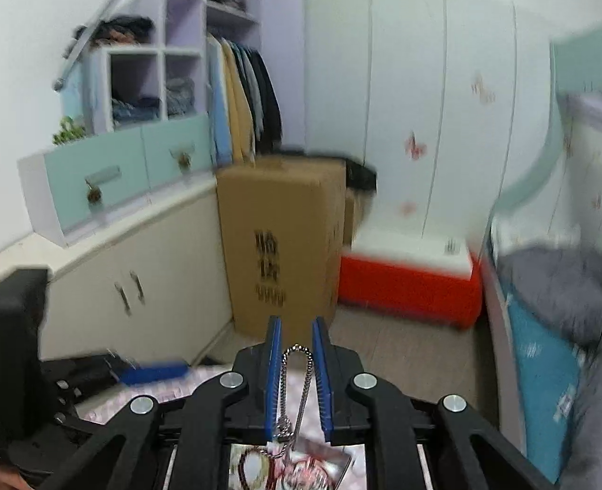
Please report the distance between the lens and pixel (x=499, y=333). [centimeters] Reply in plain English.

The range from the camera to pixel (x=499, y=333) is 94.5 cm.

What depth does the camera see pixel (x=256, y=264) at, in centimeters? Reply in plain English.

From the lens, pixel (x=256, y=264) is about 119.7 cm away.

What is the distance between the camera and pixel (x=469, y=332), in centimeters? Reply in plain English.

From where the picture was taken, pixel (x=469, y=332) is about 137.4 cm away.

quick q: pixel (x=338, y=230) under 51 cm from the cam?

No

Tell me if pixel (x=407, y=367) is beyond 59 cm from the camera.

Yes

